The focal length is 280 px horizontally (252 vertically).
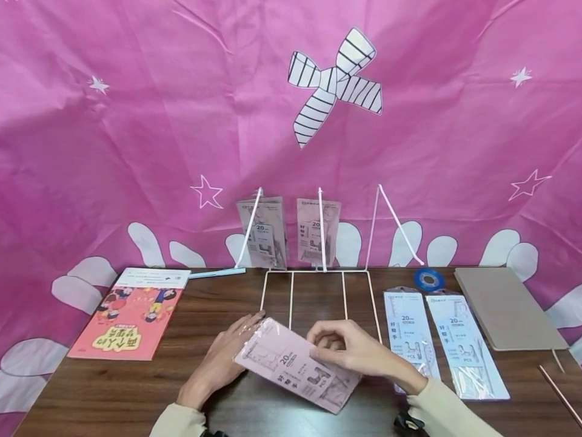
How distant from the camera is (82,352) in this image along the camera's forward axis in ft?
1.85

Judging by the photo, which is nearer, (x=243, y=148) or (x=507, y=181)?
(x=243, y=148)

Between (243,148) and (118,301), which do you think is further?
(118,301)

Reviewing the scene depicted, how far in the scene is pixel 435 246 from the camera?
2.115ft

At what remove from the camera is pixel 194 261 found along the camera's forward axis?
748 millimetres

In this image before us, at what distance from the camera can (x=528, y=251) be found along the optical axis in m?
0.59

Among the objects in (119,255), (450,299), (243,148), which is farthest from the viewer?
(119,255)

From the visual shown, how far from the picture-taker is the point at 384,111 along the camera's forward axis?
16.47 inches

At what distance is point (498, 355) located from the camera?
0.51 metres

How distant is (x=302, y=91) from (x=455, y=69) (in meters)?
0.22

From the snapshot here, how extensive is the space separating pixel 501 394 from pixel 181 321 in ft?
2.04

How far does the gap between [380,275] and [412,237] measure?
0.434ft

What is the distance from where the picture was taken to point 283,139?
16.76 inches

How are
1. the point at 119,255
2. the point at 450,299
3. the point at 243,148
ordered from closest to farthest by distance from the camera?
the point at 243,148
the point at 450,299
the point at 119,255

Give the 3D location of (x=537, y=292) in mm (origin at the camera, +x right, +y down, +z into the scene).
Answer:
(569, 189, 610)

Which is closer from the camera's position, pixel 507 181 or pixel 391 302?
pixel 507 181

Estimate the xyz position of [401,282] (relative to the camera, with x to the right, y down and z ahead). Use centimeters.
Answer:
(26.5, 17.0, 65.3)

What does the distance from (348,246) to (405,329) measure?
0.23 m

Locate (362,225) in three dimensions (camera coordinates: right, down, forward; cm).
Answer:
(15.9, 1.8, 61.5)

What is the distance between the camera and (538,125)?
0.42 metres

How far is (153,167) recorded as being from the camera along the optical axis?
51.8 cm

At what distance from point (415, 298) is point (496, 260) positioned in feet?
0.82

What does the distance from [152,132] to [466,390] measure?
724mm
